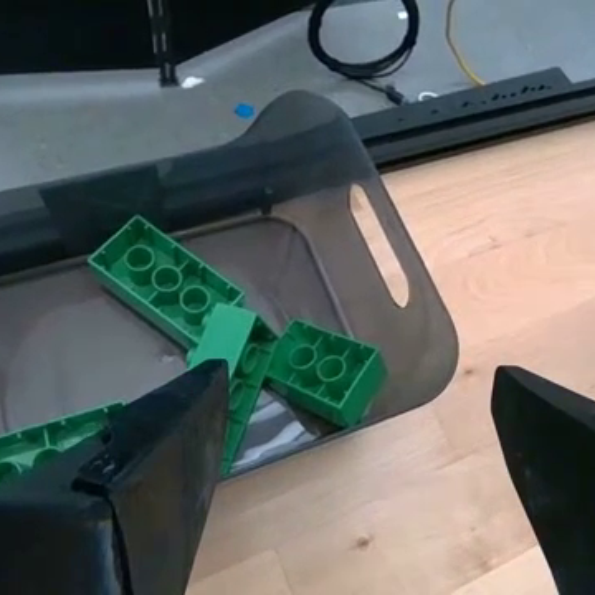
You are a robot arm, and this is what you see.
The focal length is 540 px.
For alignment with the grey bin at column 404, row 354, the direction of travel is right.
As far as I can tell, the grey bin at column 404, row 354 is 23 cm from the camera.
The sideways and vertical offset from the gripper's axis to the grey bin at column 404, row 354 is 3 cm to the right and 4 cm down.
